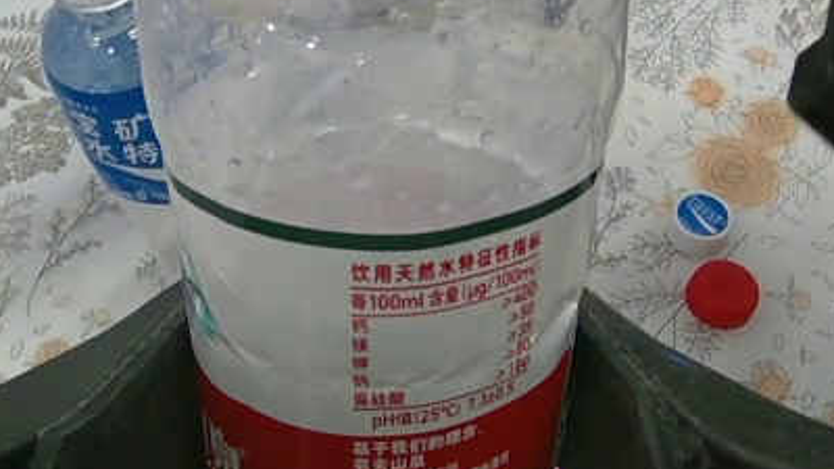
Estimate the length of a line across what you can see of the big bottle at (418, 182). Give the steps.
Real span ≈ 4.4 cm
Opposite edges: (169, 182), (593, 182)
Apparent span = 593 - 169 = 424 px
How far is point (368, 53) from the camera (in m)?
0.073
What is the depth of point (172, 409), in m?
0.113
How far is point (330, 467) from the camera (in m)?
0.092
